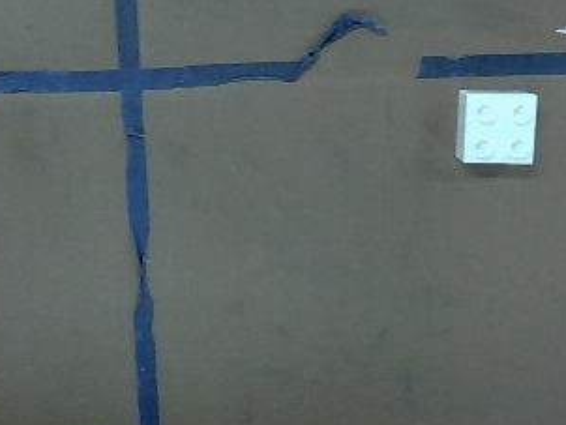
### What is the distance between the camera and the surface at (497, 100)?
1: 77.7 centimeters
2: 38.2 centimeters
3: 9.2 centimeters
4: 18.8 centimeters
2

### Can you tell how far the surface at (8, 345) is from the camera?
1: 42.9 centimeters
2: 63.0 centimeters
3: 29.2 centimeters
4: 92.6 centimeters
1

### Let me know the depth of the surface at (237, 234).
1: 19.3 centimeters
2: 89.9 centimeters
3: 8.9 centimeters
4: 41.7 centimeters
4

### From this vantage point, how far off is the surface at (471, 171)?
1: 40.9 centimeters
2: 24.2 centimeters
1

